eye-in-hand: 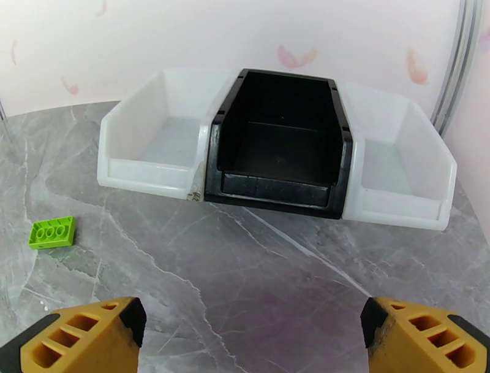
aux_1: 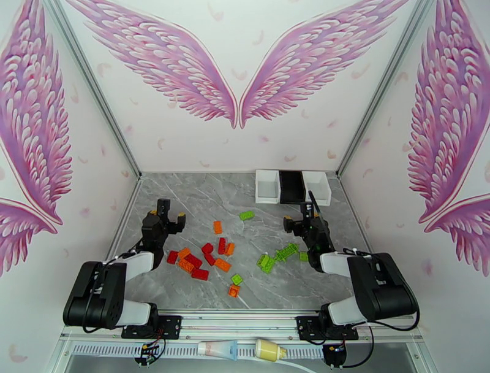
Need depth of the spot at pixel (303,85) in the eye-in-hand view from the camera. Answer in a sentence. The spot at pixel (303,85) in the eye-in-hand view is at a depth of 11.4 inches.
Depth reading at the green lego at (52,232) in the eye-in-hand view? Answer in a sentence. From where the picture was taken, the green lego at (52,232) in the eye-in-hand view is about 8.0 inches away.
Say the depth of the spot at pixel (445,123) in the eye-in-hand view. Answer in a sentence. As far as I can tell, the spot at pixel (445,123) in the eye-in-hand view is 14.6 inches from the camera.
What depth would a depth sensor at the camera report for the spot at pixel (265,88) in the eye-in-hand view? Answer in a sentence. The distance between the lens and the spot at pixel (265,88) in the eye-in-hand view is 11.7 inches.
